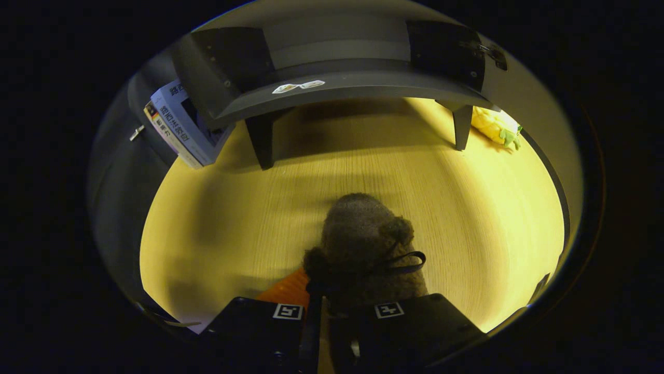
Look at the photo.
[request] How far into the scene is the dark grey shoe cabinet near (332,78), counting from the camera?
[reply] Around 16.7 cm
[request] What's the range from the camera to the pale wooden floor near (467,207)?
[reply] Around 17.3 cm
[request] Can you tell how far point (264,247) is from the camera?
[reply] Around 18.0 cm
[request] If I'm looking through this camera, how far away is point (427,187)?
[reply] Around 19.9 cm
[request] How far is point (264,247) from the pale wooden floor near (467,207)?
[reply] Around 26.1 cm
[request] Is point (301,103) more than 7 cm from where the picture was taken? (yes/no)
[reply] Yes
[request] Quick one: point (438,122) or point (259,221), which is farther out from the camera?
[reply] Point (438,122)
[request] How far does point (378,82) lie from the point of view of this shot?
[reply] Around 14.0 cm
